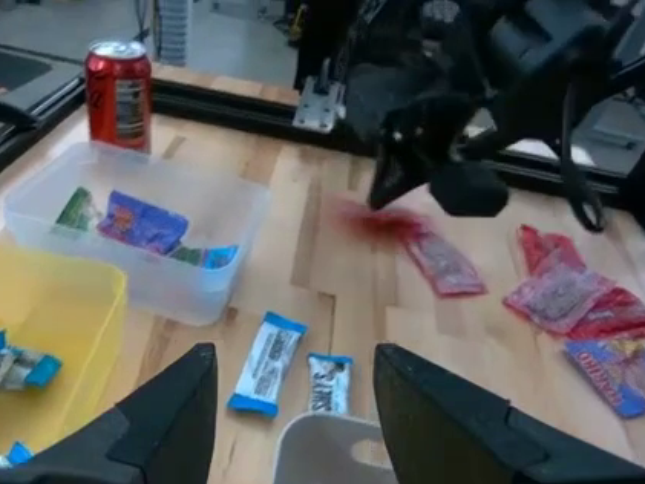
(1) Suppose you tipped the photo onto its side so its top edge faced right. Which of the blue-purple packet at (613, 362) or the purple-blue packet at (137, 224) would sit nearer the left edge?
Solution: the blue-purple packet
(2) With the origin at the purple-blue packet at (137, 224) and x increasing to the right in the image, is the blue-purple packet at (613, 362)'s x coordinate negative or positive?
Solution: positive
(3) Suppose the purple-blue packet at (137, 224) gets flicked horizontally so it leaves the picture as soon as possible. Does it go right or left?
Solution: left
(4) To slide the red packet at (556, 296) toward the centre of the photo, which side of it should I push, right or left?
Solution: right
